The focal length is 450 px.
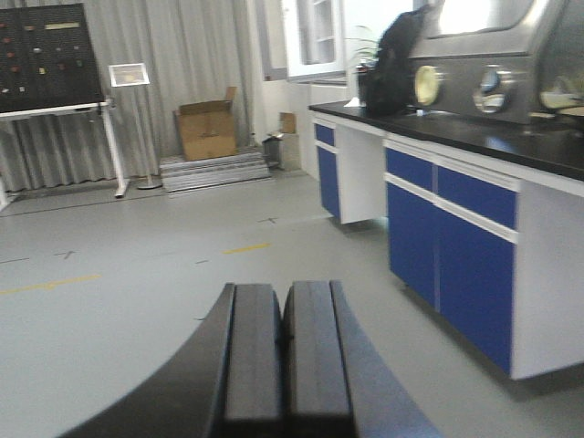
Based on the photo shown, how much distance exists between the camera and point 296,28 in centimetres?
275.2

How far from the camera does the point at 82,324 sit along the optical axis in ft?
6.57

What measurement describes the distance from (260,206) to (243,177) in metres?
0.84

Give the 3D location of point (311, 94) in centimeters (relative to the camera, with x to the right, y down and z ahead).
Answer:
(25.1, -87.6, 378.8)

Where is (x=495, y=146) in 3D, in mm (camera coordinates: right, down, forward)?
(579, -141, 1226)

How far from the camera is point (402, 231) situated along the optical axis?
187.3 cm

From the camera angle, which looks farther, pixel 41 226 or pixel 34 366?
pixel 41 226

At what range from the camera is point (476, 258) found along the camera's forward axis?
1388 mm

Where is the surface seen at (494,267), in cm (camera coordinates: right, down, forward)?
(61.7, 20.1, 131.8)

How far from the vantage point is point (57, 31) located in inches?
145.49

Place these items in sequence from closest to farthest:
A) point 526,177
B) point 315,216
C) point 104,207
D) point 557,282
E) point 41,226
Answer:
1. point 526,177
2. point 557,282
3. point 315,216
4. point 41,226
5. point 104,207

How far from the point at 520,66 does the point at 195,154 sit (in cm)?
332.8

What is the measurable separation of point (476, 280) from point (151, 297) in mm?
1465

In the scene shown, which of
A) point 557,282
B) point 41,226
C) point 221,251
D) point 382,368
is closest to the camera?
point 382,368

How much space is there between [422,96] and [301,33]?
3.959 feet

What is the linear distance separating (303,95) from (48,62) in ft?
6.99

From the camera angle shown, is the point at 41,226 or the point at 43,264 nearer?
the point at 43,264

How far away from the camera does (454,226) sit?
148.3 cm

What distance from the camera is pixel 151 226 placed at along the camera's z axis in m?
3.21

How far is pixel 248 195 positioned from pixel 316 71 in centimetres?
129.4

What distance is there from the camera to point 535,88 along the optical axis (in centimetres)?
129.0

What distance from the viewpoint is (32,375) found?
65.97 inches
